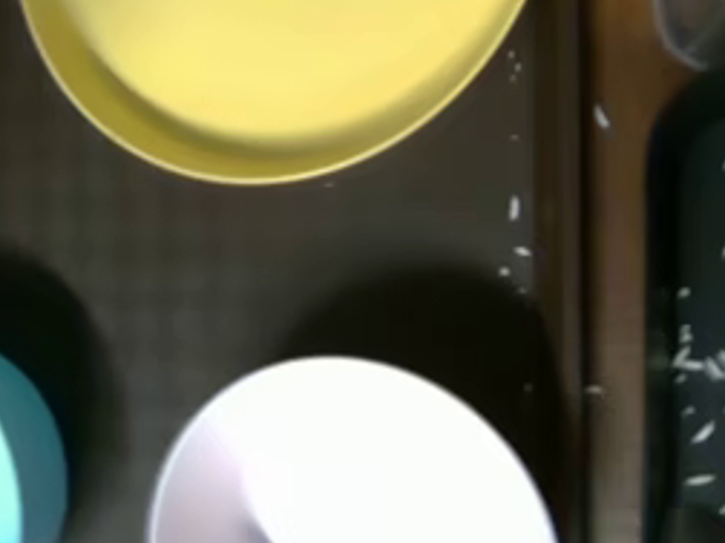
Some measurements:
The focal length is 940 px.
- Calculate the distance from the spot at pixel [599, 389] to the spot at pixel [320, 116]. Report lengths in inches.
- Approx. 4.8 inches
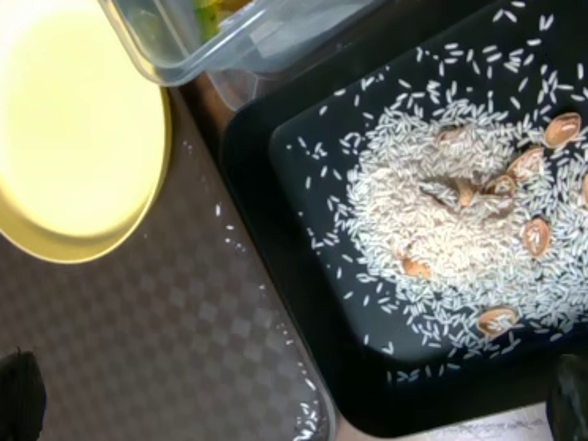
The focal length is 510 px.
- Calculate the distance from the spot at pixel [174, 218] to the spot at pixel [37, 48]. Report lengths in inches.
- Approx. 6.2 inches
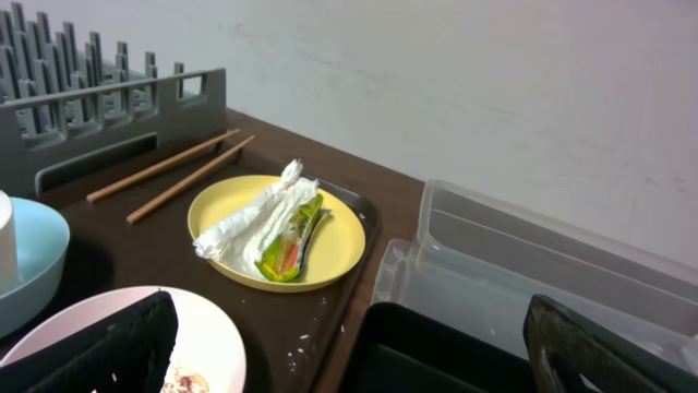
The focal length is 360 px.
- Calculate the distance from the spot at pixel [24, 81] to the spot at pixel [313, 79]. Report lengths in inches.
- Approx. 16.6 inches
